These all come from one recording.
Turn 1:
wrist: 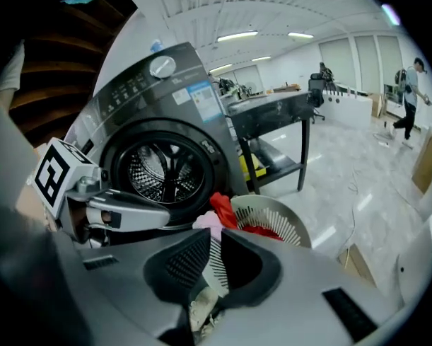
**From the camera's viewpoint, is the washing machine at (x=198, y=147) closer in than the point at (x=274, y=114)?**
yes

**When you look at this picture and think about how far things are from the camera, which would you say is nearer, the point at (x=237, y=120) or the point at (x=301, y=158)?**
the point at (x=237, y=120)

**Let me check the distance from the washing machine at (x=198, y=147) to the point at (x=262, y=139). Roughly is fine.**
~42 inches

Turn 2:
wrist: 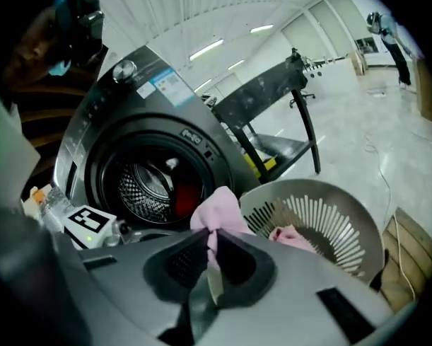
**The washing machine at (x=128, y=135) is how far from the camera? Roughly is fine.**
~9 inches

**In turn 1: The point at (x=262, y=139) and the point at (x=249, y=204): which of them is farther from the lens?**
the point at (x=262, y=139)

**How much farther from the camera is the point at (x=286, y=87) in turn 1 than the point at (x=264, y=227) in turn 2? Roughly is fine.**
86 inches

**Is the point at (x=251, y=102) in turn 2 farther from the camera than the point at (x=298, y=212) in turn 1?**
no

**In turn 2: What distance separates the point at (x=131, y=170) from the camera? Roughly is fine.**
~24 inches

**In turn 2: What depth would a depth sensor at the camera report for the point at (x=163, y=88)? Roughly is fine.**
~8 inches

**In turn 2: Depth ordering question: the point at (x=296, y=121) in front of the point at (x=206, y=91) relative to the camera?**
yes

